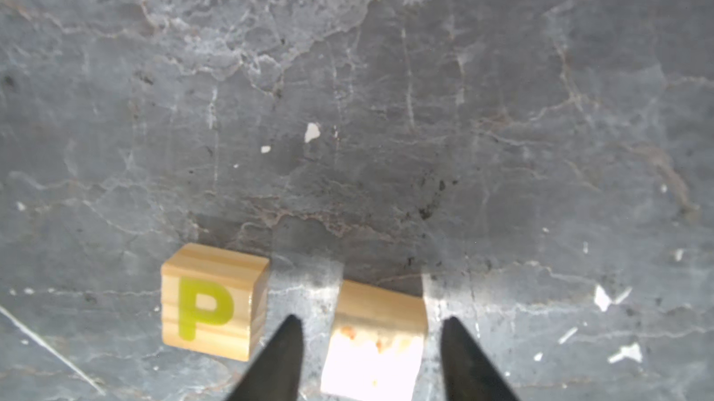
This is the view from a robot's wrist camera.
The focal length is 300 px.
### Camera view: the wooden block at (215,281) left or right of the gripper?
left

